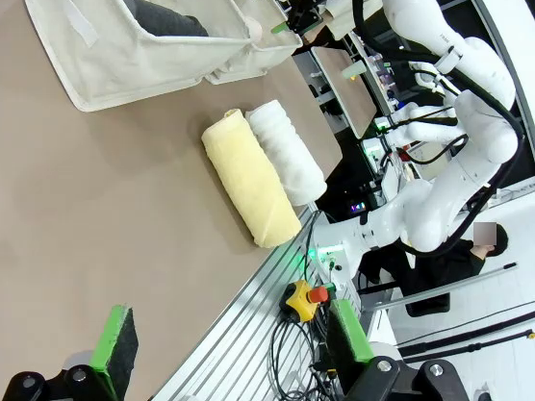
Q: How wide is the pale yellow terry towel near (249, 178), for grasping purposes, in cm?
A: 8.0 cm
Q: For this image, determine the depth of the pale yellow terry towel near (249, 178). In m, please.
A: 0.517 m
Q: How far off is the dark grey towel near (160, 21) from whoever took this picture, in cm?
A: 43.5 cm
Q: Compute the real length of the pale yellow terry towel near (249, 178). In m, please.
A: 0.207 m
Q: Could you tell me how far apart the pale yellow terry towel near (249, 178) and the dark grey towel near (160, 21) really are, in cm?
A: 26.6 cm
